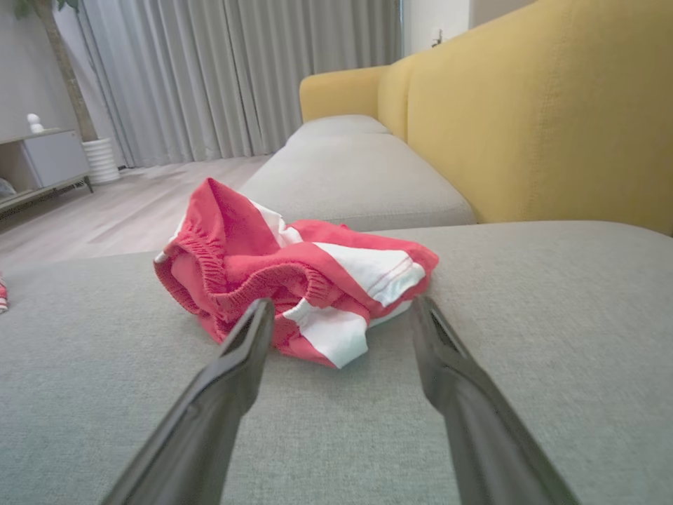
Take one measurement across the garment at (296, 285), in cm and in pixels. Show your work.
Real size ≈ 18.1 cm
Edge pixels: (167, 245), (392, 316)
Apparent size = √((392 - 167)² + (316 - 245)²) = 236 px
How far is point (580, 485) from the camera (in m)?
0.165
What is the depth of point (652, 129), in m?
0.514
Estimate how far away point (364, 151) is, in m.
1.067
